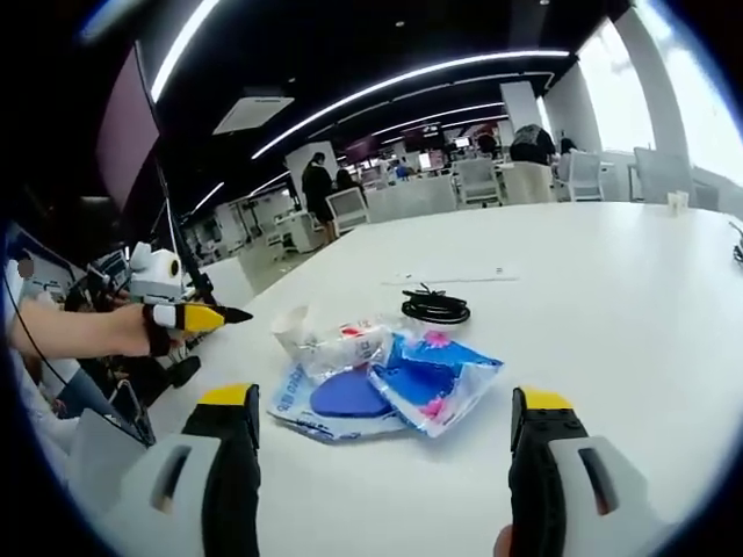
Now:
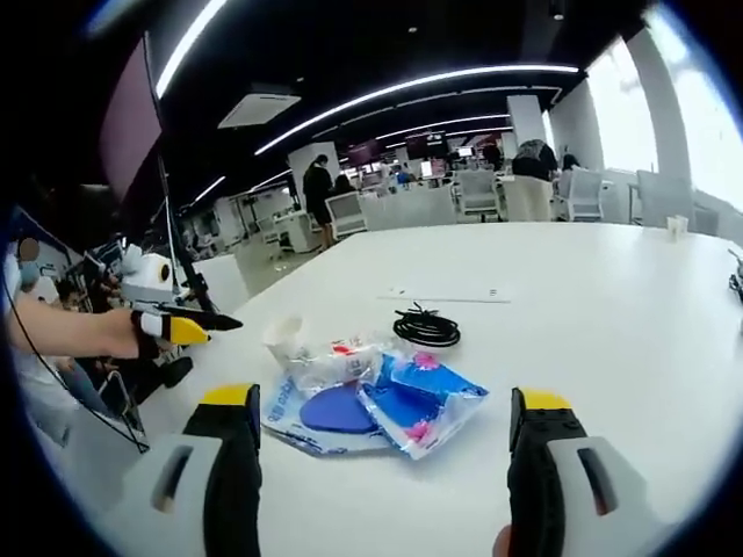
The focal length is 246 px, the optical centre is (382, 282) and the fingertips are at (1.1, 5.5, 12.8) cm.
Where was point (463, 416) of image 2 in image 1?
[480, 389]
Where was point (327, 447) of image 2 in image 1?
[339, 433]
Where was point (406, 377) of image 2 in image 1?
[418, 354]
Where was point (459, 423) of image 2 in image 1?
[476, 397]
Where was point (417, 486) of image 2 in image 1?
[434, 468]
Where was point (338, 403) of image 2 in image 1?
[349, 387]
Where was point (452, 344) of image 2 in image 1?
[462, 320]
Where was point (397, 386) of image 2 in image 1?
[409, 365]
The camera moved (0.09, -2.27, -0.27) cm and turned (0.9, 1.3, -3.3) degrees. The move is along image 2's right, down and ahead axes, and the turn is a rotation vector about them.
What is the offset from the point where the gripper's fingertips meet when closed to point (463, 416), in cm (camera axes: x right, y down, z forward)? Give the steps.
In image 1: (480, 389)
Lens distortion: too large to triangulate
Estimated depth: about 19.0 cm
Right of the camera: about 7.4 cm
Down from the camera: about 12.2 cm
From the fingertips = (right, down, depth) - fingertips = (7.4, 12.2, 19.0) - (1.1, 5.5, 12.8) = (6.3, 6.7, 6.2) cm
Would the fingertips close on that exact spot? no
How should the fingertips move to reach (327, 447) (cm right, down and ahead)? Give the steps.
In image 1: (339, 433)
Lens distortion: too large to triangulate
Estimated depth: about 22.6 cm
Right of the camera: about -6.2 cm
Down from the camera: about 18.7 cm
From the fingertips = (right, down, depth) - fingertips = (-6.2, 18.7, 22.6) - (1.1, 5.5, 12.8) = (-7.3, 13.2, 9.8) cm
Would the fingertips close on that exact spot? no
